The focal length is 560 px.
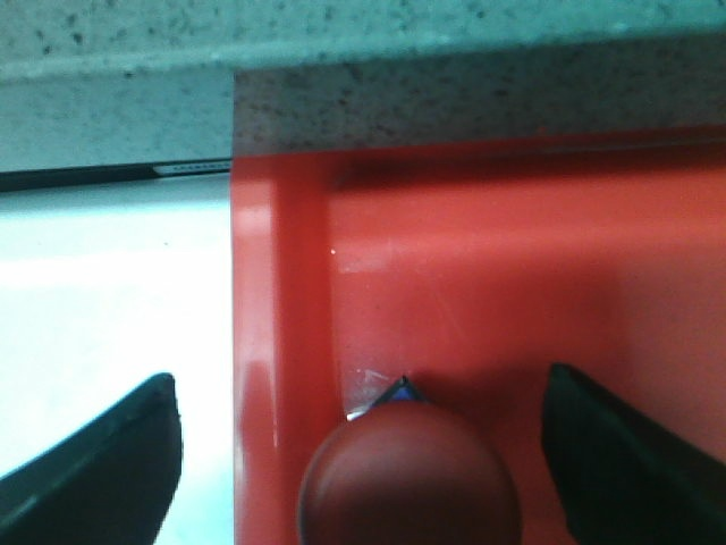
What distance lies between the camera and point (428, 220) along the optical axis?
185 mm

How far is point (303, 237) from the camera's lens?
168 mm

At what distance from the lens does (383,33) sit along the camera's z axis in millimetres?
94

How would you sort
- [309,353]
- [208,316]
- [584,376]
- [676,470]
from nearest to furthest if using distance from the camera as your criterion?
[676,470]
[584,376]
[309,353]
[208,316]

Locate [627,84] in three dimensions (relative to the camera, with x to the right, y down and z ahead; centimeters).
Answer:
(5.2, -3.4, 10.9)

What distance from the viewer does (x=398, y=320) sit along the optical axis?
18.0cm

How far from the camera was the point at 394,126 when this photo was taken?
0.404ft

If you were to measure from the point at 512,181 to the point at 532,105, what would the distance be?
0.071m

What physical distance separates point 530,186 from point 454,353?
0.060m

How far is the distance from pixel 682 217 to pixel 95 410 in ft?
0.649

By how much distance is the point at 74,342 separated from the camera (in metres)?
0.186

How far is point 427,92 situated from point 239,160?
0.071 meters

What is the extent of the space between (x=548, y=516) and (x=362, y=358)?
0.071 m

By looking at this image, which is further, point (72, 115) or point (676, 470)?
point (72, 115)

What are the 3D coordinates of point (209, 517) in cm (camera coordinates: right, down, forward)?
(-4.6, 7.9, 17.3)

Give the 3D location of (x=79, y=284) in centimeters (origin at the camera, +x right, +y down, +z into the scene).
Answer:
(-9.4, 0.8, 19.0)

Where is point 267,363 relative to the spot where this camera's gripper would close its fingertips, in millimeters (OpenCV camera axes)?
(-27, -4, 32)

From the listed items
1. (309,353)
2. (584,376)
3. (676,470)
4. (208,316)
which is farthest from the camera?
(208,316)

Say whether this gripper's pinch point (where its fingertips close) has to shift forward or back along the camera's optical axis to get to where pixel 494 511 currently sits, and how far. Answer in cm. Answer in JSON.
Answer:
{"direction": "back", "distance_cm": 2.4}

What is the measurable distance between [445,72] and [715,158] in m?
0.125

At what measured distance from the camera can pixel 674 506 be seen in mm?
73

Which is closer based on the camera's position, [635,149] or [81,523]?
[81,523]

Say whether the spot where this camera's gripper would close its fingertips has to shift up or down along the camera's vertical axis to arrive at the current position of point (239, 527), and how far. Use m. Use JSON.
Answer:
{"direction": "down", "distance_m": 0.035}

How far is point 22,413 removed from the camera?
0.601 ft

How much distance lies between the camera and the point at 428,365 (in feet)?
0.579

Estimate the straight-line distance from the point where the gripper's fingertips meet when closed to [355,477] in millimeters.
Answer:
22

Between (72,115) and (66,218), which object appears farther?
(66,218)
